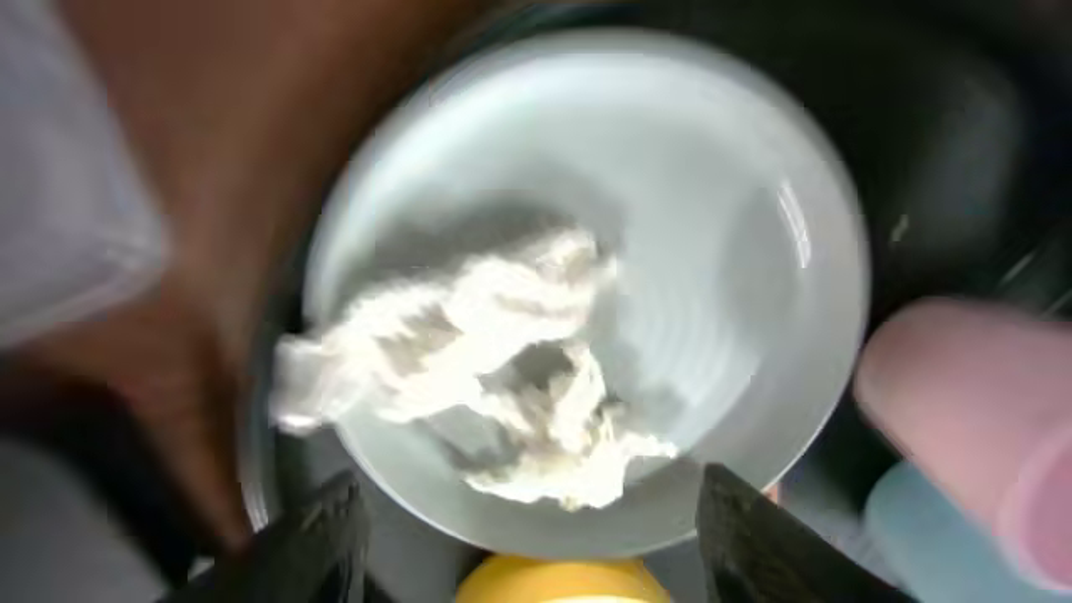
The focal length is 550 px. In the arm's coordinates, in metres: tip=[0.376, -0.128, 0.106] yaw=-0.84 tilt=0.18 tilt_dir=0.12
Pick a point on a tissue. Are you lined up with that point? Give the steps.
Tissue: pixel (486, 377)
Spot straight below the gripper: (504, 300)
Error right in the image: about -0.007 m
Error up in the image: about -0.032 m
Image right, in the arm's axes = (cos(yaw), sin(yaw)) = (cos(-0.84), sin(-0.84)) = (0.667, -0.745)
Image up, in the arm's axes = (-sin(yaw), cos(yaw)) = (0.745, 0.667)
Move = error right * image right + error up * image up = -0.007 * (0.667, -0.745) + (-0.032) * (0.745, 0.667) = (-0.029, -0.016) m
Target = tip + move = (0.376, -0.128) + (-0.029, -0.016) = (0.347, -0.144) m
Distance to move = sqrt((-0.029)^2 + (-0.016)^2) = 0.033 m
Lined up (within 0.02 m)? 0.033 >= 0.02, so no
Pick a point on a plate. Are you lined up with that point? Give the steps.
Plate: pixel (721, 252)
Spot straight below the gripper: (504, 300)
Error right in the image: about 0.083 m
Error up in the image: about 0.017 m
Image right, in the arm's axes = (cos(yaw), sin(yaw)) = (cos(-0.84), sin(-0.84)) = (0.667, -0.745)
Image up, in the arm's axes = (-sin(yaw), cos(yaw)) = (0.745, 0.667)
Move = error right * image right + error up * image up = 0.083 * (0.667, -0.745) + 0.017 * (0.745, 0.667) = (0.068, -0.050) m
Target = tip + move = (0.376, -0.128) + (0.068, -0.050) = (0.444, -0.178) m
Distance to move = sqrt(0.068^2 + (-0.050)^2) = 0.084 m
Lined up (within 0.02 m)? 0.084 >= 0.02, so no
